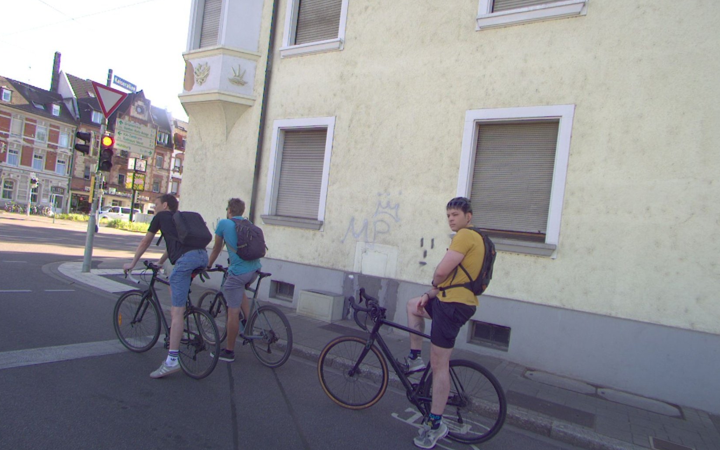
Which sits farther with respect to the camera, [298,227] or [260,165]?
[260,165]

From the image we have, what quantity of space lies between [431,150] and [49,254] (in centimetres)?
1176

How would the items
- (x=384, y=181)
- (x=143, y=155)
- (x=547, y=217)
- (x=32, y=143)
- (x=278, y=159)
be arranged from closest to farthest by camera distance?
(x=547, y=217), (x=384, y=181), (x=278, y=159), (x=143, y=155), (x=32, y=143)

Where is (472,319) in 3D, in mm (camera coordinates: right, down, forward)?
(921, 748, 3534)

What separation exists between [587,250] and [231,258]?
4695 millimetres

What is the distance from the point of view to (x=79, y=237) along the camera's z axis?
2053cm

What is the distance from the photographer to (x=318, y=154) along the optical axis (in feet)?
28.0

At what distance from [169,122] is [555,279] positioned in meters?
72.2

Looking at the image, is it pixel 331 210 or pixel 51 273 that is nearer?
pixel 331 210

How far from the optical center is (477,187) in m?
6.91

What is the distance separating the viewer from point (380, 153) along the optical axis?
7.63 metres

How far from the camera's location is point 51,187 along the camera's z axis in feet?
171

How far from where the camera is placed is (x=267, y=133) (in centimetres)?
904

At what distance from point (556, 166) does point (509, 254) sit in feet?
4.45

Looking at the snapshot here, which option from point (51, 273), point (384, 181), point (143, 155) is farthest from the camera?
point (143, 155)

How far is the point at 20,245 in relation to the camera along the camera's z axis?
45.0 feet

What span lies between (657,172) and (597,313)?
190 centimetres

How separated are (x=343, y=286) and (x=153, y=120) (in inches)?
2673

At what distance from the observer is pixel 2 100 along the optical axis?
47.6 meters

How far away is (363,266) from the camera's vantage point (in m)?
7.64

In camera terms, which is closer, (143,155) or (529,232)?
(529,232)

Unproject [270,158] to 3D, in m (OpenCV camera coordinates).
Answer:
(-1.85, -1.31, 8.92)

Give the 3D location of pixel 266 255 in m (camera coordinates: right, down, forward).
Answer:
(-1.10, 0.35, 5.05)
